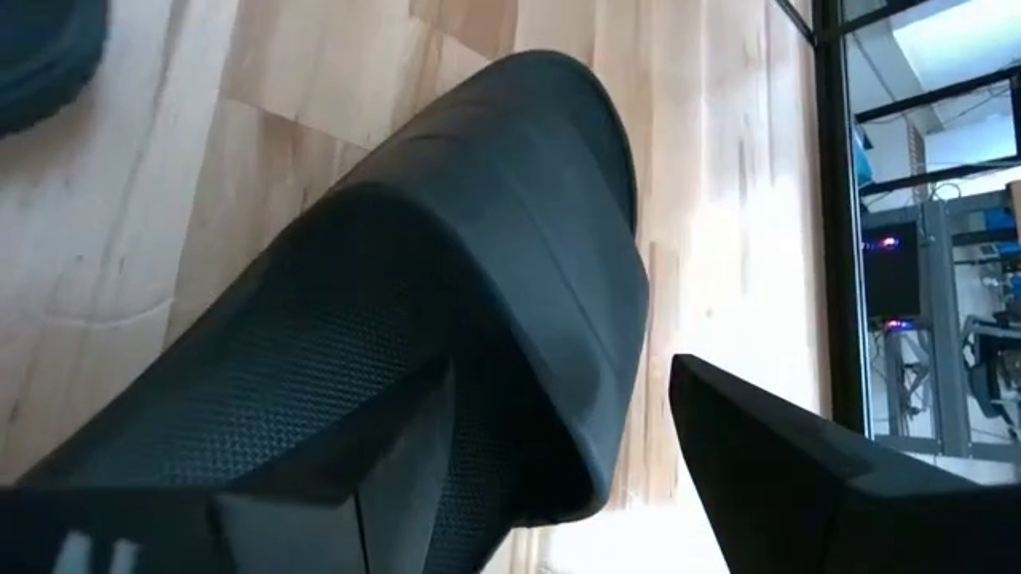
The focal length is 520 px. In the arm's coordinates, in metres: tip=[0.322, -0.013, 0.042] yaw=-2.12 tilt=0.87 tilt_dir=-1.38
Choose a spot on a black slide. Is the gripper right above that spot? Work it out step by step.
Black slide: at (374, 420)
Going straight down, the gripper lands at: (570, 375)
Offset right in the picture ≈ -0.046 m
Offset up in the picture ≈ -0.007 m
Picture right, in the arm's axes = (cos(yaw), sin(yaw)) = (cos(-2.12), sin(-2.12)) = (-0.522, -0.853)
Picture up, in the arm's axes = (-sin(yaw), cos(yaw)) = (0.853, -0.522)
Move = offset right * picture right + offset up * picture up = -0.046 * (-0.522, -0.853) + (-0.007) * (0.853, -0.522) = (0.018, 0.043) m
New position = tip + move = (0.322, -0.013) + (0.018, 0.043) = (0.340, 0.030) m
Length of the move = sqrt(0.018^2 + 0.043^2) = 0.047 m
Lined up (within 0.02 m)? 0.047 >= 0.02, so no
